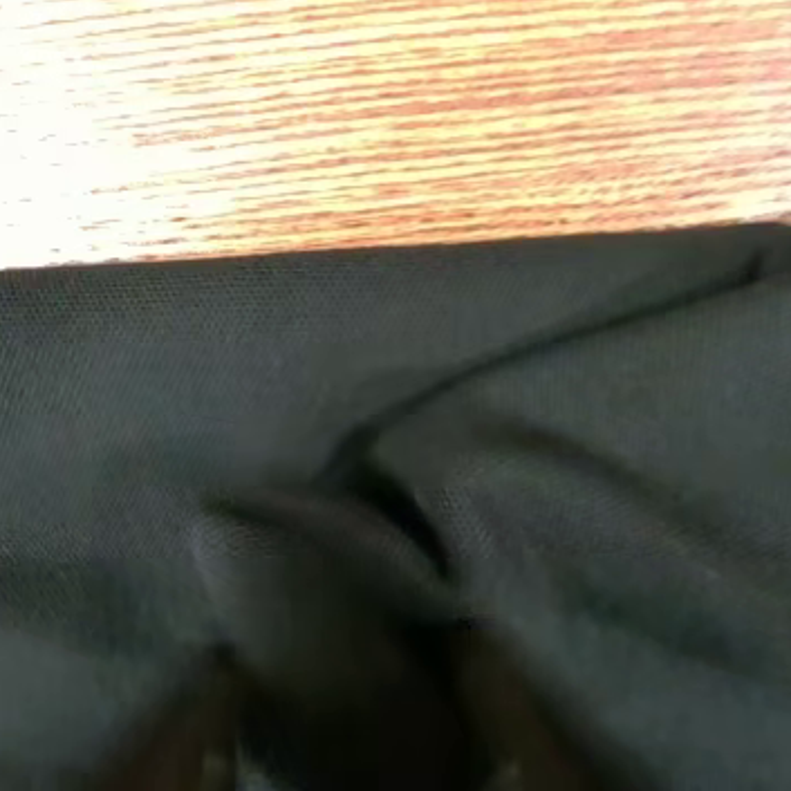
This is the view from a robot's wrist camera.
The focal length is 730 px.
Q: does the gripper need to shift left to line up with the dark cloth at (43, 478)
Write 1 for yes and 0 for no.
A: 1
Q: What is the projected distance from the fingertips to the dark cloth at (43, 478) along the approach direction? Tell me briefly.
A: Something like 0.031 meters.
